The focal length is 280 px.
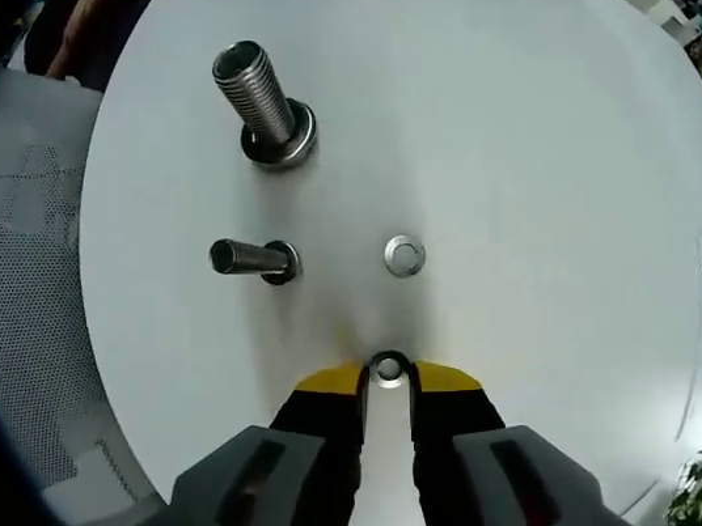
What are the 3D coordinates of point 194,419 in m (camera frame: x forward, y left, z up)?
(0.130, 0.098, -0.097)

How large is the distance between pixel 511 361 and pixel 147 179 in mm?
240

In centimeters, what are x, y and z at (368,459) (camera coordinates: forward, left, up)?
(12.5, -0.7, -10.9)

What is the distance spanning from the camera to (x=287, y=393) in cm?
12.8

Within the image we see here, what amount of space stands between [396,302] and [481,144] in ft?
0.311

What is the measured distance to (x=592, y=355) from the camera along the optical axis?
118 mm

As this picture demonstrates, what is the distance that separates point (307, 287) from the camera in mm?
129

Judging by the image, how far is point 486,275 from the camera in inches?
4.89

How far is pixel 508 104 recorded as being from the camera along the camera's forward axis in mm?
125

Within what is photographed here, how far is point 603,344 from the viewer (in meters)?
0.118

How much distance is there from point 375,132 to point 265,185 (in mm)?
62

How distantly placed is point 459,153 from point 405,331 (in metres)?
0.094

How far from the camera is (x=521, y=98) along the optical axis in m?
0.125

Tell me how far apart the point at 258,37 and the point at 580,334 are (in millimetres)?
286

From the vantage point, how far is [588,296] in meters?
0.120

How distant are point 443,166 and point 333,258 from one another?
7.1 centimetres

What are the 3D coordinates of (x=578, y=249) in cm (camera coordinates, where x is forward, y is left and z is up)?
(12.1, -13.1, 0.6)

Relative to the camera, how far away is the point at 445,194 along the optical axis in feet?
0.414
